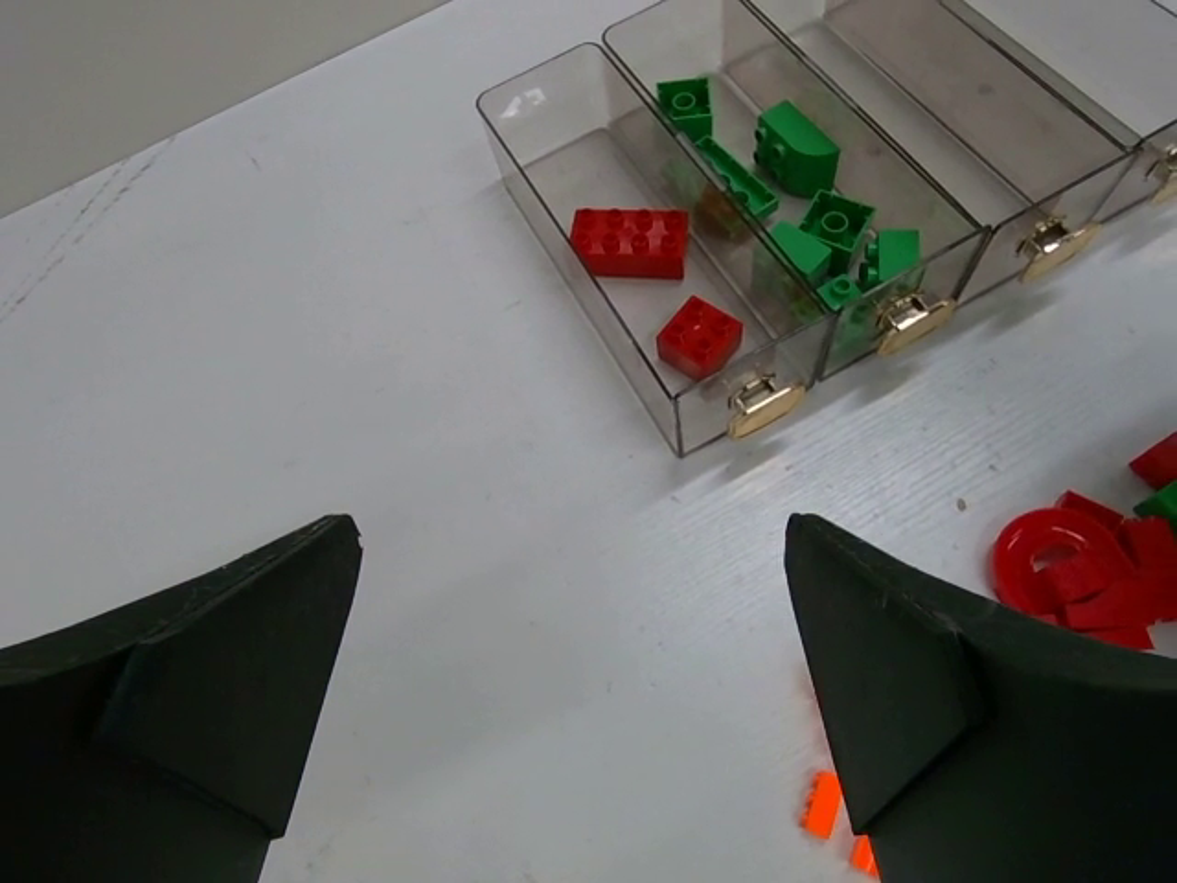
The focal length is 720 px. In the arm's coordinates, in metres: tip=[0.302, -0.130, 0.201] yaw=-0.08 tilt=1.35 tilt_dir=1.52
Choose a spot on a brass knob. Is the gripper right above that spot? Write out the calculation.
Brass knob: at (909, 317)
Going straight down, the gripper lands at: (646, 677)
Offset right in the picture ≈ 0.132 m
Offset up in the picture ≈ 0.149 m
Picture right, in the arm's axes = (cos(yaw), sin(yaw)) = (cos(-0.08), sin(-0.08)) = (0.997, -0.080)
Picture up, in the arm's axes = (-sin(yaw), cos(yaw)) = (0.080, 0.997)
Move = offset right × picture right + offset up × picture up = 0.132 × (0.997, -0.080) + 0.149 × (0.080, 0.997) = (0.144, 0.138) m
New position = tip + move = (0.302, -0.130) + (0.144, 0.138) = (0.446, 0.008) m
Length of the move = √(0.144² + 0.138²) = 0.199 m
Lined up (within 0.02 m)? 0.199 ≥ 0.02, so no
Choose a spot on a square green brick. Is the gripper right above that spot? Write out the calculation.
Square green brick: at (835, 219)
Going straight down, the gripper lands at: (646, 677)
Offset right in the picture ≈ 0.112 m
Offset up in the picture ≈ 0.223 m
Picture right, in the arm's axes = (cos(yaw), sin(yaw)) = (cos(-0.08), sin(-0.08)) = (0.997, -0.080)
Picture up, in the arm's axes = (-sin(yaw), cos(yaw)) = (0.080, 0.997)
Move = offset right × picture right + offset up × picture up = 0.112 × (0.997, -0.080) + 0.223 × (0.080, 0.997) = (0.130, 0.213) m
New position = tip + move = (0.302, -0.130) + (0.130, 0.213) = (0.432, 0.083) m
Length of the move = √(0.130² + 0.213²) = 0.250 m
Lined up (within 0.02 m)? 0.250 ≥ 0.02, so no
